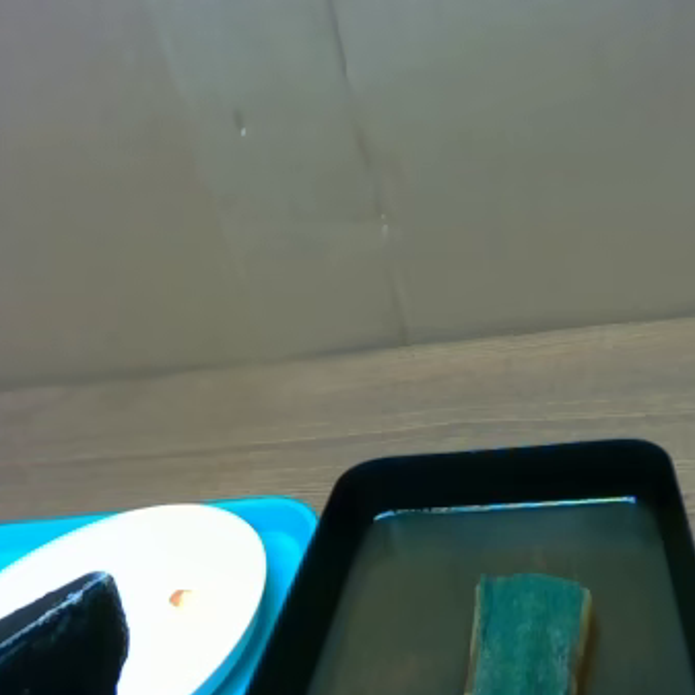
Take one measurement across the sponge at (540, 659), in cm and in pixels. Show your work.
True size ≈ 4.4 cm
Edge pixels: (472, 653), (581, 663)
Size in the image = √((581 − 472)² + (663 − 653)²) = 109 px
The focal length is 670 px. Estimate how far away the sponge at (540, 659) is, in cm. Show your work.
Depth = focal length × true size ÷ size in the image = 670 × 4.4 ÷ 109 = 27.0 cm
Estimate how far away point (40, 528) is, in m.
0.47
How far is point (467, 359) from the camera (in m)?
0.60
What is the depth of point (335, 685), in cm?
30.7
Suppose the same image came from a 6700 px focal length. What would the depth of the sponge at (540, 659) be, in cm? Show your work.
Depth = focal length × true size ÷ size in the image = 6700 × 4.4 ÷ 109 = 270.5 cm
